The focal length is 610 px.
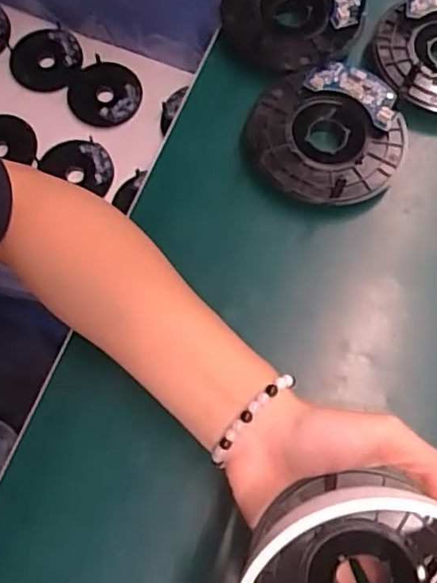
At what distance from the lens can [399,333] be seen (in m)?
0.38

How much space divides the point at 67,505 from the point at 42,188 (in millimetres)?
178

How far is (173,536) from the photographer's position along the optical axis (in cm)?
34.1

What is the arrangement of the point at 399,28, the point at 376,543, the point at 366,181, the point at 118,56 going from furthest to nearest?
the point at 118,56, the point at 399,28, the point at 366,181, the point at 376,543

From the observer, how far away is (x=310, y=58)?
42.5cm

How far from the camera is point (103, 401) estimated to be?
0.35 metres

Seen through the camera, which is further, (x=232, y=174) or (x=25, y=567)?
(x=232, y=174)

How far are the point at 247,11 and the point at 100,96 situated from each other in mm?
485

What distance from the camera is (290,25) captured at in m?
0.45

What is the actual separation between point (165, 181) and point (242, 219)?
6.0cm

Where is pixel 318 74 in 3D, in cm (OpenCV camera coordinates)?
(6.8, -14.7, 40.7)

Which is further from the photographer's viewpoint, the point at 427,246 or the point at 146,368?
the point at 427,246

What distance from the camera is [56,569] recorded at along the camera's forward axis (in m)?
0.33

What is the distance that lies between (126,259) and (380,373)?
16.6cm

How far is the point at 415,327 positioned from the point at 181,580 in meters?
0.20

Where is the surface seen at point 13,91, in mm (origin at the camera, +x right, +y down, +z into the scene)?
(-301, -294, 881)

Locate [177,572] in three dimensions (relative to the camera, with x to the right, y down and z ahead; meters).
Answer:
(-0.022, 0.151, 0.334)

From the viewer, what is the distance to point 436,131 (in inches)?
17.01

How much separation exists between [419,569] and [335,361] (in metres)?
0.13

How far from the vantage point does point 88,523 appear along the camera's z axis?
0.34m

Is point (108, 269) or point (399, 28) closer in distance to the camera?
point (108, 269)

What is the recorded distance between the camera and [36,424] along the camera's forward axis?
1.141ft

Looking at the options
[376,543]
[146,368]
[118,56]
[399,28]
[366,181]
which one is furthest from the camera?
[118,56]
